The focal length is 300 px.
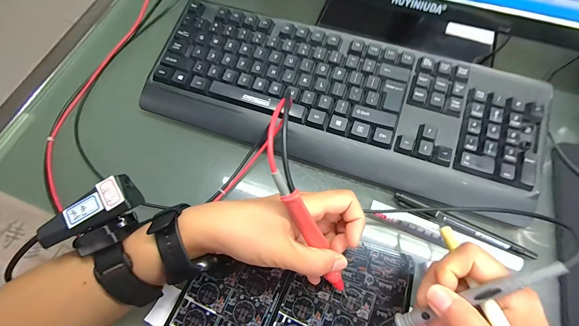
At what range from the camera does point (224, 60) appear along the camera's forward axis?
35.2cm

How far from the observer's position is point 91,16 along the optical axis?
1.391ft

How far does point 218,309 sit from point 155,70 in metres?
0.27

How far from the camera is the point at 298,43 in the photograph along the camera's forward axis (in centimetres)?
35.2

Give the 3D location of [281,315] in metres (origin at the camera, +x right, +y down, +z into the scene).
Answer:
(-0.007, 0.136, 0.266)

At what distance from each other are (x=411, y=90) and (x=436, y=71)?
1.47 inches

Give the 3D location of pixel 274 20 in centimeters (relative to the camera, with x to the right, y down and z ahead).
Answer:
(-1.9, -17.3, 36.6)

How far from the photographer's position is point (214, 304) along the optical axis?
271 mm

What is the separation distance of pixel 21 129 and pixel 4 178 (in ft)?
0.19

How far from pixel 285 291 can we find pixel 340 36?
0.28 metres

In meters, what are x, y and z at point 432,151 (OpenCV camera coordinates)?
(0.146, -0.012, 0.307)

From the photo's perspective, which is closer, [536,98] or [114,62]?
[536,98]

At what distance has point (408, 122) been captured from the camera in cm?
32.2

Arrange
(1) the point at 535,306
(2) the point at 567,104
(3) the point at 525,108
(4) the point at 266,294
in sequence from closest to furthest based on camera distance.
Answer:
(1) the point at 535,306
(4) the point at 266,294
(3) the point at 525,108
(2) the point at 567,104

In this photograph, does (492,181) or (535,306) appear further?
(492,181)

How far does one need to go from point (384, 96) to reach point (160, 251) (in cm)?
26.5

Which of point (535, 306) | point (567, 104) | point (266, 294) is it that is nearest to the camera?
point (535, 306)

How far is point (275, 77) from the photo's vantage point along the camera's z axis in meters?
0.34

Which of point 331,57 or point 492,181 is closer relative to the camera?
point 492,181

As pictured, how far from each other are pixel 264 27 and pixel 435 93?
8.33 inches

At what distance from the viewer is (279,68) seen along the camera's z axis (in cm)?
34.6

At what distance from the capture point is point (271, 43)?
0.35 m

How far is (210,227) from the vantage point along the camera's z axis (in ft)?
0.76
